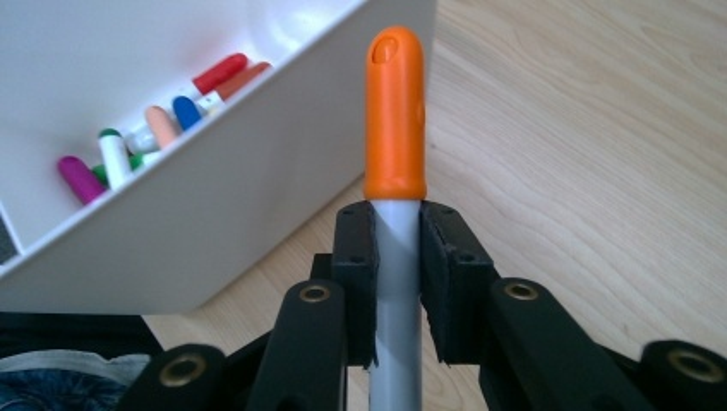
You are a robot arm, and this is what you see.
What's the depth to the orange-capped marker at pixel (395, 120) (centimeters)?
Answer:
9.2
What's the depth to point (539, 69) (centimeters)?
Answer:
28.2
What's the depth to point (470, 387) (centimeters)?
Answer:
22.1
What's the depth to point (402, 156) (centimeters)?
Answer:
9.2
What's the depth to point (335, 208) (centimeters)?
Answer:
26.8
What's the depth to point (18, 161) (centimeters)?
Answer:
23.1
